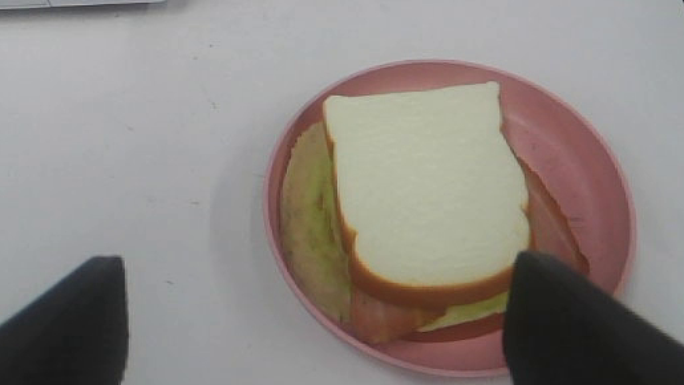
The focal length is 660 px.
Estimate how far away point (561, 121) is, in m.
0.42
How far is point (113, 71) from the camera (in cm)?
50.1
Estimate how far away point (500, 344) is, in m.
0.35
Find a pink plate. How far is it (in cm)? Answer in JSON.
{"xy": [547, 134], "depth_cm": 42.6}
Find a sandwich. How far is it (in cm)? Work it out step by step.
Position in the image: (412, 207)
Edges: (353, 96), (473, 335)
Apparent size = √((473 − 353)² + (335 − 96)²) = 267 px
True size ≈ 15.1 cm
Depth = focal length × true size / apparent size = 660 × 15.1 / 267 = 37.3 cm
